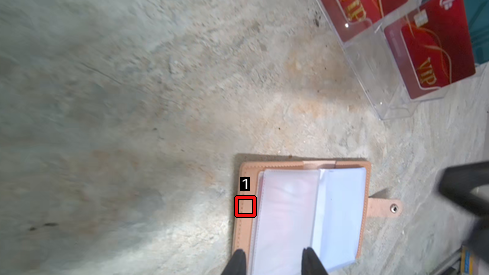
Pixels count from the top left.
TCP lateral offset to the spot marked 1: left 1.8 cm
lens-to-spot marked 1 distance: 14.5 cm
